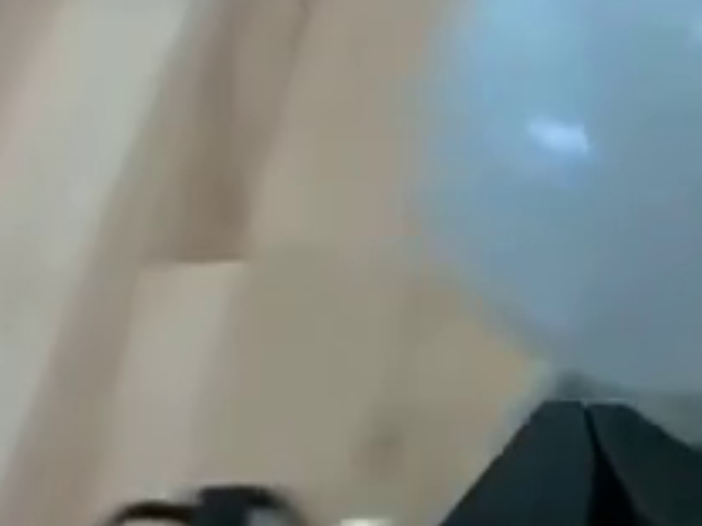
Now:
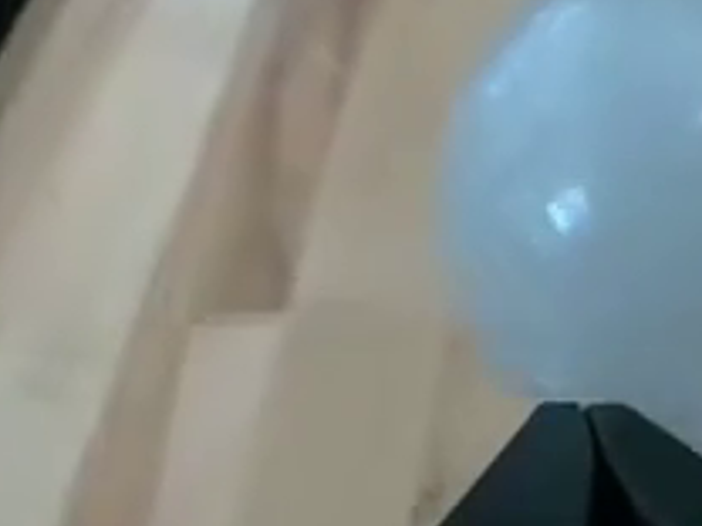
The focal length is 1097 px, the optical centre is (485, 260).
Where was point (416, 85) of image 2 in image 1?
[378, 30]
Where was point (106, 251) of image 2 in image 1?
[58, 195]
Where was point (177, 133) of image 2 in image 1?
[131, 75]
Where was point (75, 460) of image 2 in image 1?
[25, 405]
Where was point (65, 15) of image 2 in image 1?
out of view
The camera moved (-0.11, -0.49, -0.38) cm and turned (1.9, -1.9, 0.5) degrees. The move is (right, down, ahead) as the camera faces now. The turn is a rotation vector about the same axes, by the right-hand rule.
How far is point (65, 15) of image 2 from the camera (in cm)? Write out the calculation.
In image 1: out of view, so can't triangulate
Depth ~ 41.1 cm
